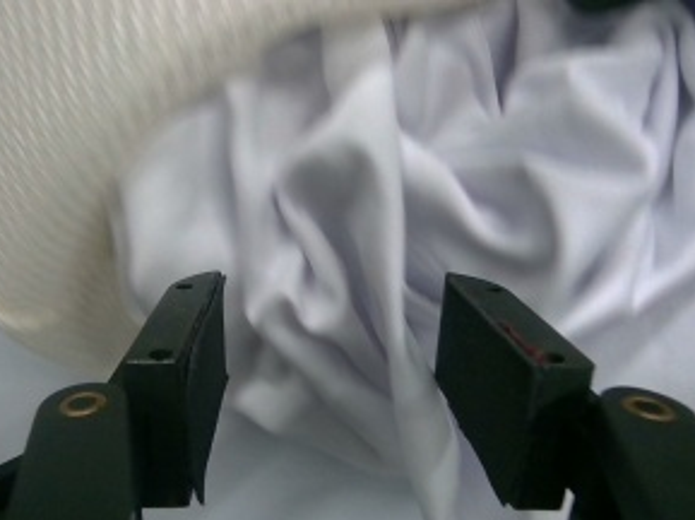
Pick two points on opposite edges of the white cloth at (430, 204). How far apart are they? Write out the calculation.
Physical size ≈ 13.6 cm
Edges: (215, 96), (643, 311)
Size in pixels = √((643 - 215)² + (311 - 96)²) = 479 px
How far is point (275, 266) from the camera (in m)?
0.122
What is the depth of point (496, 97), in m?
0.161
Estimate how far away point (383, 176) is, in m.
0.106
